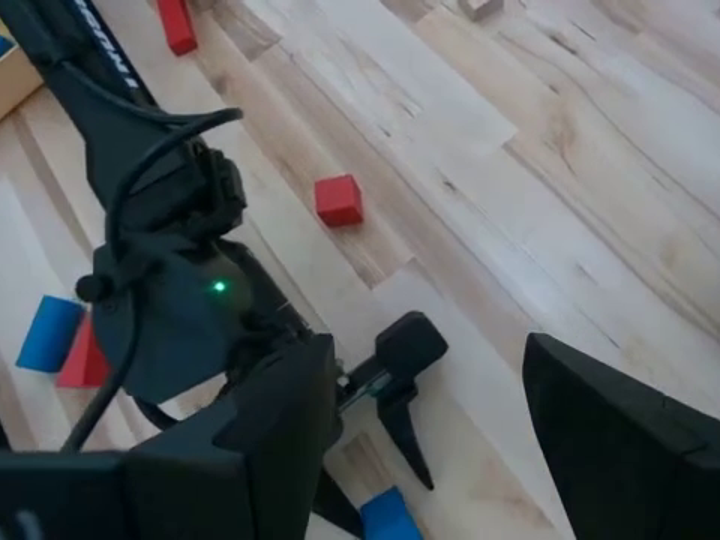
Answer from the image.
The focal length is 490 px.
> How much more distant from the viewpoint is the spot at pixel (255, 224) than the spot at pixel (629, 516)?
35.8cm
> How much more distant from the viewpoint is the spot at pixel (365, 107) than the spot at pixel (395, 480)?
9.6cm
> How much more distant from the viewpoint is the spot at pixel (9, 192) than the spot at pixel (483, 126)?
11.0cm
